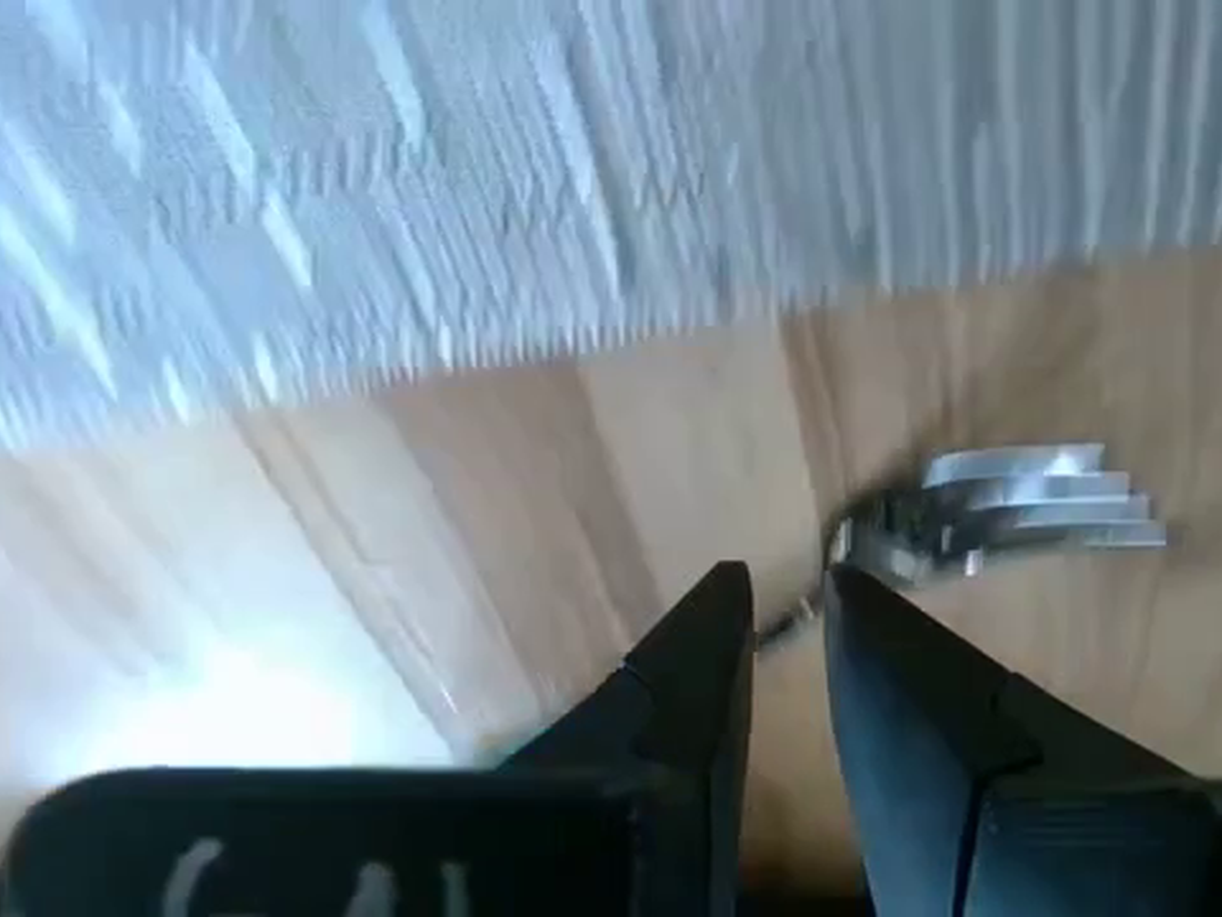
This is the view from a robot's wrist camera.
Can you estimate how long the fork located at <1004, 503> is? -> approx. 2.2 in
